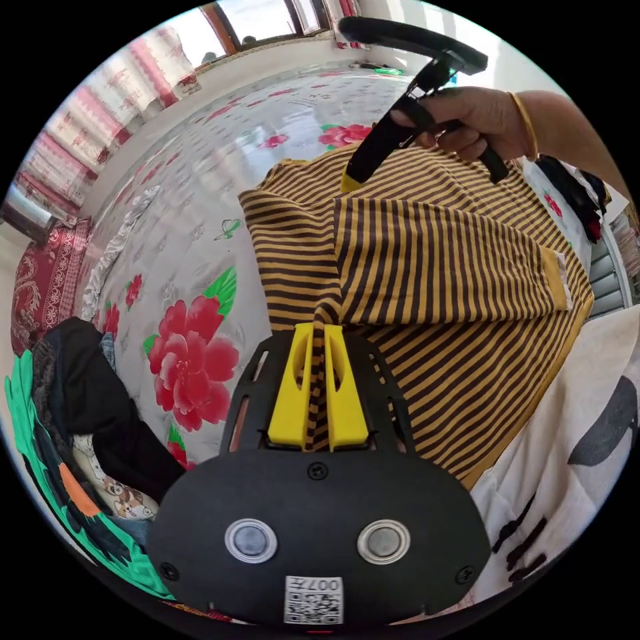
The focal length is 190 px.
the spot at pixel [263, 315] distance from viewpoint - 21.3 cm
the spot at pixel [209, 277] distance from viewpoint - 24.0 cm
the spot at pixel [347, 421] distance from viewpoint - 6.6 cm
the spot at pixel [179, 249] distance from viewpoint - 27.2 cm
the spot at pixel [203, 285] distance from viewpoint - 24.0 cm
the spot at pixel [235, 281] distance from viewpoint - 23.0 cm
